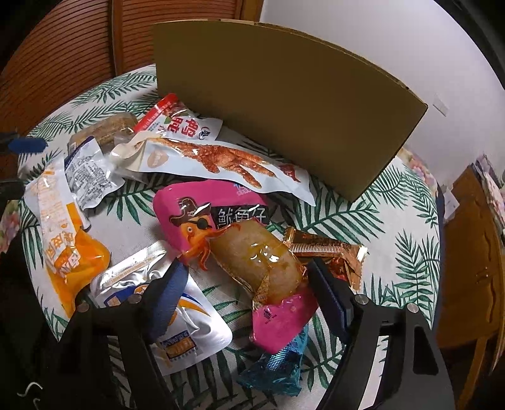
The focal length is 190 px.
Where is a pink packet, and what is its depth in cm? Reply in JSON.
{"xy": [190, 211], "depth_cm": 11.2}
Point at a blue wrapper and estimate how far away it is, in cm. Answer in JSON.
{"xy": [276, 373], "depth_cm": 6.9}
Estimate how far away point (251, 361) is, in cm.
9.3
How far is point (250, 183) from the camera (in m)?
0.137
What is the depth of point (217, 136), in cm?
19.7
